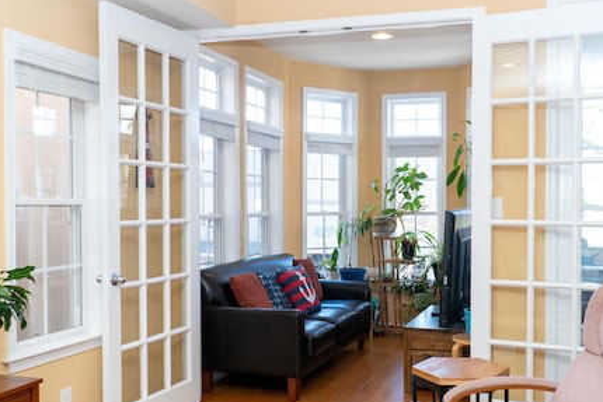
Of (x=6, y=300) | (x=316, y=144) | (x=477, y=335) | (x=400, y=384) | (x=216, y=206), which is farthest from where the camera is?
(x=316, y=144)

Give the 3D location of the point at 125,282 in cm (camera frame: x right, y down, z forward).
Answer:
(-95, 44, 366)

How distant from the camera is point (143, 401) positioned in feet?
12.4

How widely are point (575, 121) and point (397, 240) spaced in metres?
3.41

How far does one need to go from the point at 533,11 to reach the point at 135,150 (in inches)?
90.7

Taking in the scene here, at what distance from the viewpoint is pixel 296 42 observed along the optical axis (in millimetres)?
5886

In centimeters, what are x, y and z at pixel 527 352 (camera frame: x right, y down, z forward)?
(125, 83, 358)

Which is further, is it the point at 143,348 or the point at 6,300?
the point at 143,348

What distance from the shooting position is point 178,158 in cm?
417

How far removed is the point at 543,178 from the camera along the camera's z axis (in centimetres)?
357

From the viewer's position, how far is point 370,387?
4.75 metres

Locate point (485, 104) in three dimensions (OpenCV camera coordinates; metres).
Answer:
(1.02, -0.53, 3.64)

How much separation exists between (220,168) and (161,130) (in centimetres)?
174

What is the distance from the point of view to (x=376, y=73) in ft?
24.0

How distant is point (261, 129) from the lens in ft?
20.3

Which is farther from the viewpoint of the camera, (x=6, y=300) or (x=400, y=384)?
(x=400, y=384)

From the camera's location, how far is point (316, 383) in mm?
4876

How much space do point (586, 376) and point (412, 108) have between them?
5041 millimetres

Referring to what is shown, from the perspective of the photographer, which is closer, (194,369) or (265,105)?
(194,369)

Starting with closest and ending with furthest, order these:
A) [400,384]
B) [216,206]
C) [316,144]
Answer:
1. [400,384]
2. [216,206]
3. [316,144]

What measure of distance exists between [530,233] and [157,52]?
2363 mm

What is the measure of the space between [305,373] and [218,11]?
2385mm

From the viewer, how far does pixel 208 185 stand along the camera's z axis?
5.54 meters
